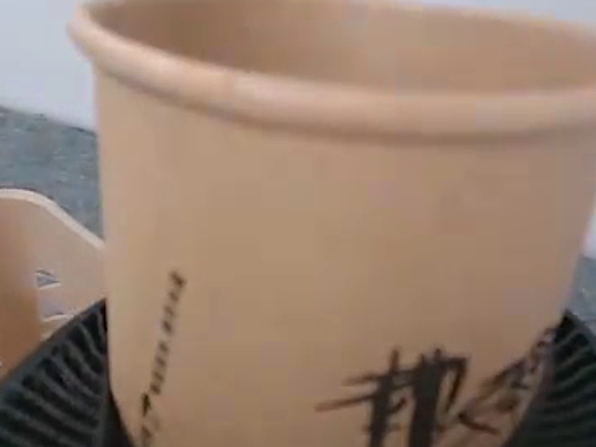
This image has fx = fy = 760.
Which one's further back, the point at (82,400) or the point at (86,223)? The point at (86,223).
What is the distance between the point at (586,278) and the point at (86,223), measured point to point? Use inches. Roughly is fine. Approx. 10 in.
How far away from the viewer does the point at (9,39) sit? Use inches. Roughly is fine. Approx. 15 in.
